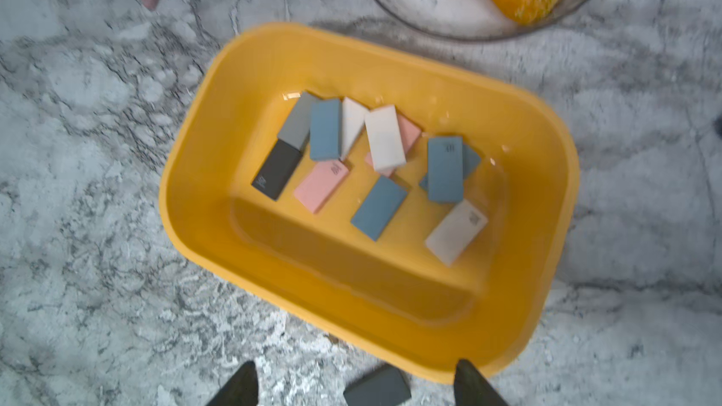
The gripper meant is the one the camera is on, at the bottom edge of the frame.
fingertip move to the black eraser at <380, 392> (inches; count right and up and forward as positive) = +1, -4, +3
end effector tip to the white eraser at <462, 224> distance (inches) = 6
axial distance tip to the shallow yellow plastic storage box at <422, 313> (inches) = 4
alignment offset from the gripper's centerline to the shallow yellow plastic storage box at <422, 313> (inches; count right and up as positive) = +2, -3
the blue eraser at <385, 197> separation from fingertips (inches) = 6
